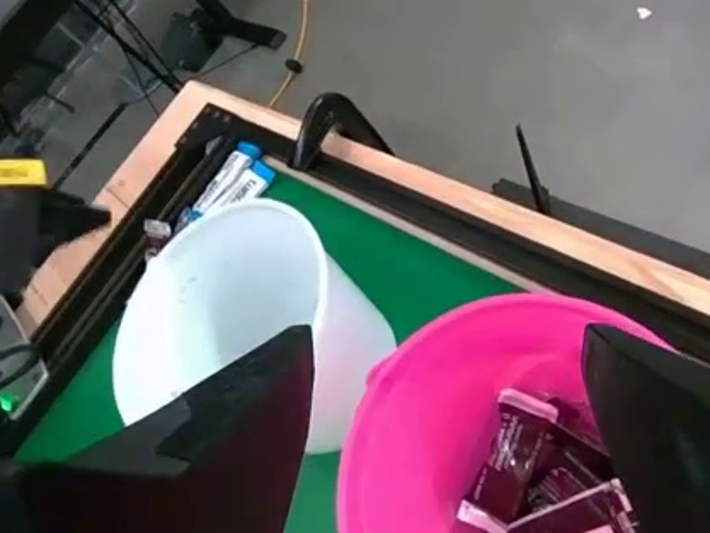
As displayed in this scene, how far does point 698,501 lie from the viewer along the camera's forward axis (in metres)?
0.07

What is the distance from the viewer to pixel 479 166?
1496 mm

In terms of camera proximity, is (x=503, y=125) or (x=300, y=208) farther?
(x=503, y=125)

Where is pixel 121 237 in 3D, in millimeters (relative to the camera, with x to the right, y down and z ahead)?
(-237, -30, 590)

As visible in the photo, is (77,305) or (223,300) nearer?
(223,300)

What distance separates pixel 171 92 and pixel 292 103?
734 mm

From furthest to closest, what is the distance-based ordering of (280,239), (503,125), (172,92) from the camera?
1. (172,92)
2. (503,125)
3. (280,239)

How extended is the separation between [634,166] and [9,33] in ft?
4.01

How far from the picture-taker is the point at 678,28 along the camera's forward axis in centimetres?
135.9

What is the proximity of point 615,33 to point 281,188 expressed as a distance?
53.31 inches

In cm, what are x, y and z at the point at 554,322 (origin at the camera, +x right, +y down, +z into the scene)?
(8.3, 2.3, 22.3)

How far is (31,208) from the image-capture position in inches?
11.72

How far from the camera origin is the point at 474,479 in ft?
0.97

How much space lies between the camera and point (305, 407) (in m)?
0.10

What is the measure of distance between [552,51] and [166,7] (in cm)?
202.4

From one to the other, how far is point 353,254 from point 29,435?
35.5cm

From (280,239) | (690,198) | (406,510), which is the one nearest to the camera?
(406,510)

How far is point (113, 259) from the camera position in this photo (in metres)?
0.58

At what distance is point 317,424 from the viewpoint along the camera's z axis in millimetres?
316

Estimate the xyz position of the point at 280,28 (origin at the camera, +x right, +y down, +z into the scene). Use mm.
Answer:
(-306, -989, 2310)

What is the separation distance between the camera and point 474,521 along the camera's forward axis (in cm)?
28.3

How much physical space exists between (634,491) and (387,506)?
6.93 inches

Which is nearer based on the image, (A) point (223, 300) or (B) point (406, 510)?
(B) point (406, 510)
